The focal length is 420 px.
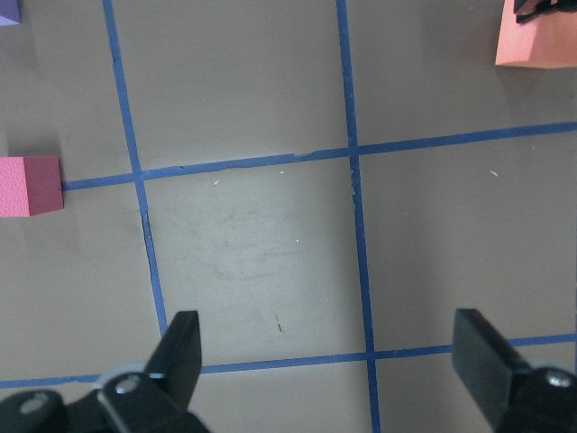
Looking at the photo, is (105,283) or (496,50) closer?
(496,50)

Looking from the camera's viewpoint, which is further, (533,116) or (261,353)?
(261,353)

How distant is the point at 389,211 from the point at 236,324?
221mm

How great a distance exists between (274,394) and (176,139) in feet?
1.06

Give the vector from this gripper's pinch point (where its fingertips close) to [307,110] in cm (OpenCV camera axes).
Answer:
(0.1, -15.1, 29.2)

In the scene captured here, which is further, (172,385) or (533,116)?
(533,116)

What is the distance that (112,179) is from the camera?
0.47 meters

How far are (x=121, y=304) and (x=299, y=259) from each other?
0.22m

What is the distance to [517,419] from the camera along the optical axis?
0.08 meters

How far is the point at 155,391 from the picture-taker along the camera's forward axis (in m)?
0.10

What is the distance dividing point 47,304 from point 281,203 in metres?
0.31

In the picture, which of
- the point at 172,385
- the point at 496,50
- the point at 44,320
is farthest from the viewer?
the point at 44,320

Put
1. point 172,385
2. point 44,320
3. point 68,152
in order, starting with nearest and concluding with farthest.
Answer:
point 172,385, point 68,152, point 44,320

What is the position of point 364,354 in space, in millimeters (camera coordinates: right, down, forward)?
(81, 165, 499)

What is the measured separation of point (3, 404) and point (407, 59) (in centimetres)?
43.9

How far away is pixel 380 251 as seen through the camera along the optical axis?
0.48 metres

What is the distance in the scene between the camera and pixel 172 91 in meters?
0.45

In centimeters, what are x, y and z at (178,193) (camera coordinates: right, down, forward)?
(-13.1, -2.4, 47.3)

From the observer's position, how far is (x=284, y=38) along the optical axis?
0.44 m

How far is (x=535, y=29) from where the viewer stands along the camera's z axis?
37.1 cm

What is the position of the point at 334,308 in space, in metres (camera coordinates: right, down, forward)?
(0.044, 0.109, 0.491)

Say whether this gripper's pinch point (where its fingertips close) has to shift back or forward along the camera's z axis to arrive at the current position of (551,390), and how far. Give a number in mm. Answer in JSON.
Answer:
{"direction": "back", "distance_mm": 65}

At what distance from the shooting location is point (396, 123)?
44.9 centimetres

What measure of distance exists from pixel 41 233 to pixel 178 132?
0.20m

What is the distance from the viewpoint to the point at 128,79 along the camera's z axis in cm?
45.2

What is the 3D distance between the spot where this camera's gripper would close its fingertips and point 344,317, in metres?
0.34

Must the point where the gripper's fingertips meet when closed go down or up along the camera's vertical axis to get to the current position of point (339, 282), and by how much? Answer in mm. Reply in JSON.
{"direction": "down", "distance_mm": 39}
